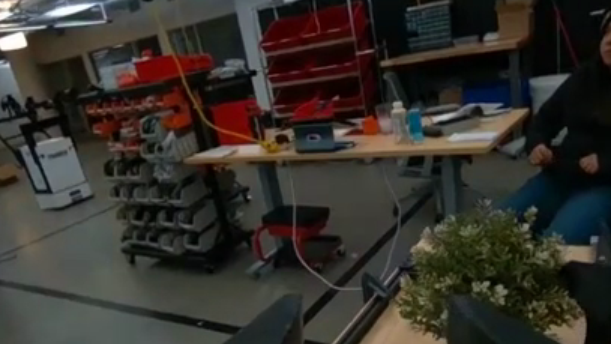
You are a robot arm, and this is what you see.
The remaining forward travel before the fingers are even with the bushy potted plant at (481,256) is 14.8 in.
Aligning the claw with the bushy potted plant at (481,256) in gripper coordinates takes 5.7 in to the right and 5.4 in down.
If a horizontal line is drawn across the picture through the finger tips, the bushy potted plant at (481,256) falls above it.
